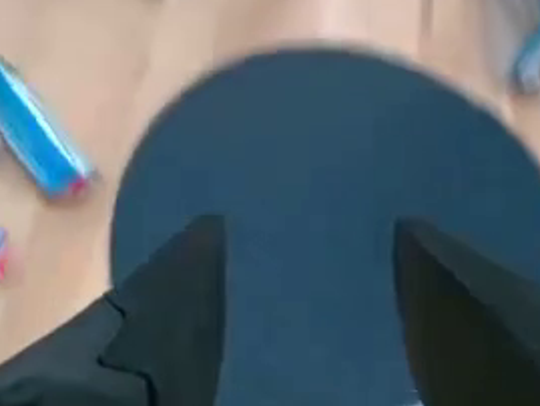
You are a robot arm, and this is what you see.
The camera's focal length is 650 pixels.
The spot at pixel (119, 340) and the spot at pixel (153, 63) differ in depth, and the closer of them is the spot at pixel (119, 340).
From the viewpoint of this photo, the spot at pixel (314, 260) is 19.5 in away.
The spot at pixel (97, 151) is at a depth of 19.1 in.
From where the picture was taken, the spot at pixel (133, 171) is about 19.1 in away.
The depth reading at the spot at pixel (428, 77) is 23.3 in.
